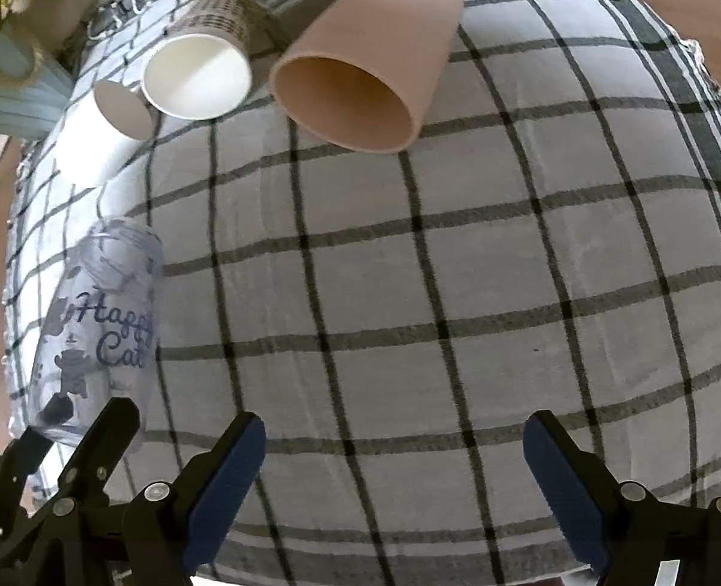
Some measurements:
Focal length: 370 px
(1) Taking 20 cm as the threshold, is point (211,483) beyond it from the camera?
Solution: no
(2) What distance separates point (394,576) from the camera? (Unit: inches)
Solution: Around 6.1 in.
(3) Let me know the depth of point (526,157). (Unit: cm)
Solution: Maybe 16.8 cm.
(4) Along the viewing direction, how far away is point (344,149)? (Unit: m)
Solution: About 0.195 m from the camera.
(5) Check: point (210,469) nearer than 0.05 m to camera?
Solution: no
